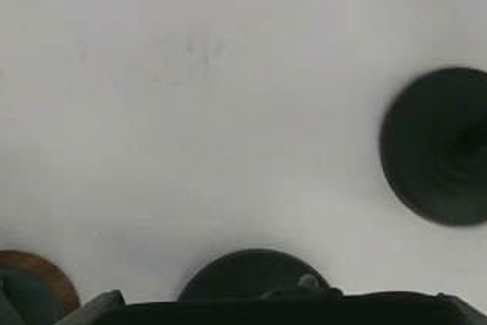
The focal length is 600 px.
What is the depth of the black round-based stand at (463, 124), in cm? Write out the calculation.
Physical size ≈ 10.8 cm
Edge pixels: (431, 219), (482, 73)
Apparent size = √((482 - 431)² + (219 - 73)²) = 155 px
Depth = focal length · physical size / apparent size = 600 · 10.8 / 155 = 41.8 cm
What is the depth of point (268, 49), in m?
0.413
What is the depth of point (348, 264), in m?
0.400
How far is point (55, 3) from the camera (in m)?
0.402
